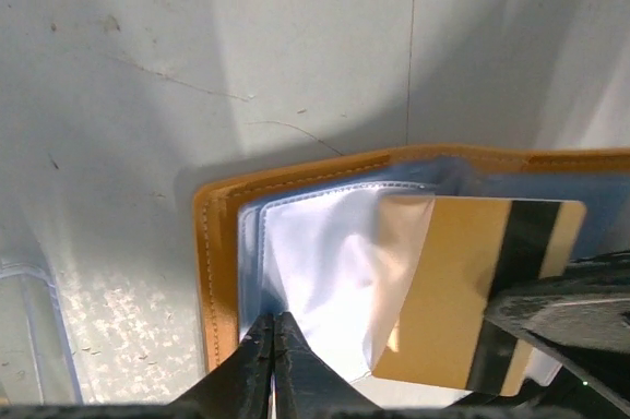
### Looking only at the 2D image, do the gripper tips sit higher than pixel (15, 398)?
yes

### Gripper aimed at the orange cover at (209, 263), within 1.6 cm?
no

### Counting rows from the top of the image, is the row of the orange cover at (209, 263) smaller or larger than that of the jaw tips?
smaller

